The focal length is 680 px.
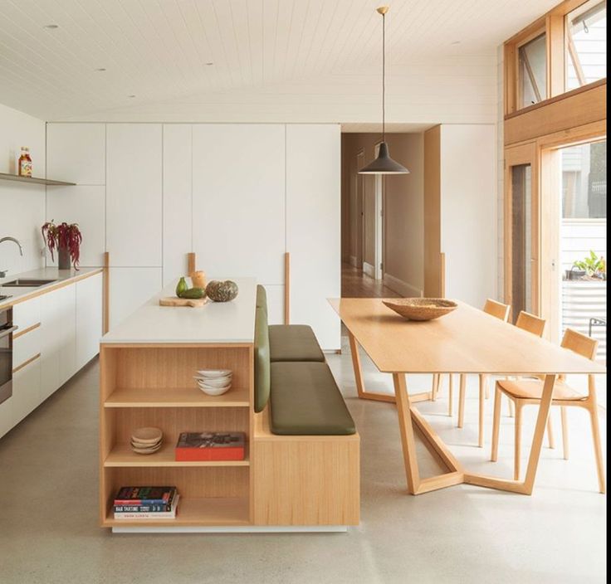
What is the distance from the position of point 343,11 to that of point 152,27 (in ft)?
4.56

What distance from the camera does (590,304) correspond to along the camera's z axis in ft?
17.6

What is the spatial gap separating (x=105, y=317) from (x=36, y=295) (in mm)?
2222

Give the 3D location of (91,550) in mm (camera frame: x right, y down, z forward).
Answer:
(-876, 1060, 2807)

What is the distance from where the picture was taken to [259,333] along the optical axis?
328 centimetres

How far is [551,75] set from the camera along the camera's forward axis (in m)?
5.54

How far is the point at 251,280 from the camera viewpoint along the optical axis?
538 cm

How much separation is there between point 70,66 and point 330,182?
2.91 meters

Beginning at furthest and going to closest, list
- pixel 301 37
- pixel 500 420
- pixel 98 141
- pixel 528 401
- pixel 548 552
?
pixel 98 141 → pixel 301 37 → pixel 500 420 → pixel 528 401 → pixel 548 552

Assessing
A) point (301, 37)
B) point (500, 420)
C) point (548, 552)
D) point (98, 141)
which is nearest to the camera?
point (548, 552)

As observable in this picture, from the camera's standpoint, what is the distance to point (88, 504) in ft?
10.7

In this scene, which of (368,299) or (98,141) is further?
(98,141)

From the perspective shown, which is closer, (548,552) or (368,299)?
(548,552)

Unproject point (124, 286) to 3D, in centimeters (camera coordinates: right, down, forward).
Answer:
(-183, -5, 692)

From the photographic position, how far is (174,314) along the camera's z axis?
357 centimetres

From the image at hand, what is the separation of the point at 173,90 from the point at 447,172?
2.80m

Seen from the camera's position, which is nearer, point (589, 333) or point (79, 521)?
point (79, 521)

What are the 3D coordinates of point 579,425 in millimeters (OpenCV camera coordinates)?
(1816, 890, 4547)

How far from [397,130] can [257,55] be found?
7.69 ft

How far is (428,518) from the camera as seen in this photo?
3133 mm

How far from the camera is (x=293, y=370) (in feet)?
13.2

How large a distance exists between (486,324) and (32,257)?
4.28 m

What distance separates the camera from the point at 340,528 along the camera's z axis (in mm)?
2973
